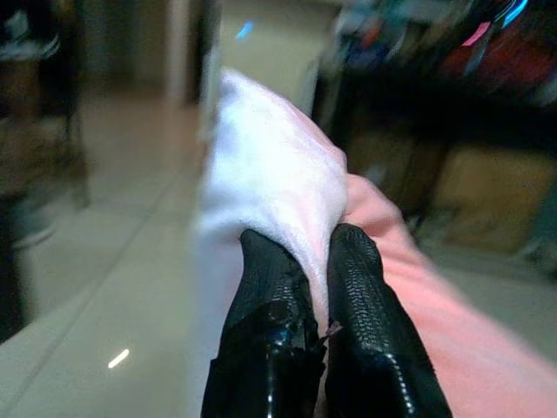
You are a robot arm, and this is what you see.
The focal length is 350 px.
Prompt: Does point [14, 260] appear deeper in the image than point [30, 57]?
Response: no

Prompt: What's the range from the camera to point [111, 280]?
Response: Maybe 97.9 centimetres.

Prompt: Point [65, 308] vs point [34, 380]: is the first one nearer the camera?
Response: no

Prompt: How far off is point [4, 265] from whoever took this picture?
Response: Around 78.6 centimetres.

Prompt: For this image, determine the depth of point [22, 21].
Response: The camera is 97.1 centimetres from point [22, 21].

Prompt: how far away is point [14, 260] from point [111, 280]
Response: 23.7 centimetres or so.

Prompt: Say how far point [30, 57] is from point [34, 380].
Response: Around 89.2 centimetres.

